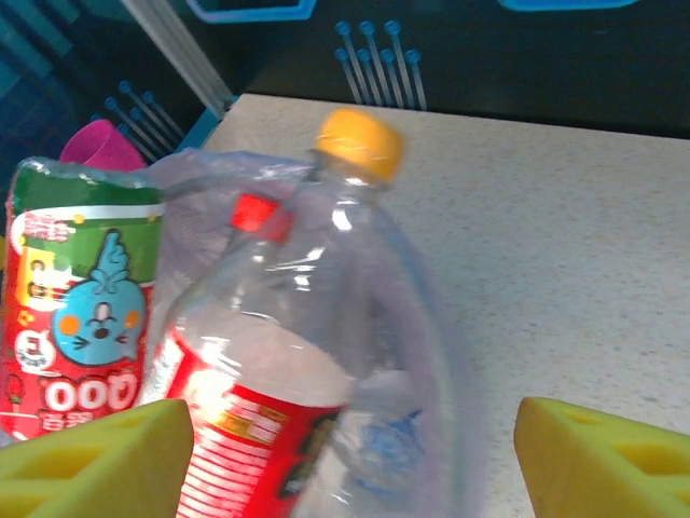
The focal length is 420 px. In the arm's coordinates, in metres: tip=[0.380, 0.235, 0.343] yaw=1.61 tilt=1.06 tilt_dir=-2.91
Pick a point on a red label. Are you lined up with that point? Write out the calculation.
Red label: pixel (250, 426)
Spot straight below the gripper: (478, 499)
Gap right in the picture ≈ -0.040 m
Gap up in the picture ≈ 0.006 m
Picture right, in the arm's axes = (cos(yaw), sin(yaw)) = (cos(1.61), sin(1.61)) = (-0.039, 0.999)
Picture up, in the arm's axes = (-sin(yaw), cos(yaw)) = (-0.999, -0.039)
Move = gap right * picture right + gap up * picture up = -0.040 * (-0.039, 0.999) + 0.006 * (-0.999, -0.039) = (-0.004, -0.040) m
Goal = tip + move = (0.380, 0.235) + (-0.004, -0.040) = (0.376, 0.195) m
Length of the move = sqrt((-0.004)^2 + (-0.040)^2) = 0.040 m
Lined up (within 0.02 m)? 0.040 >= 0.02, so no
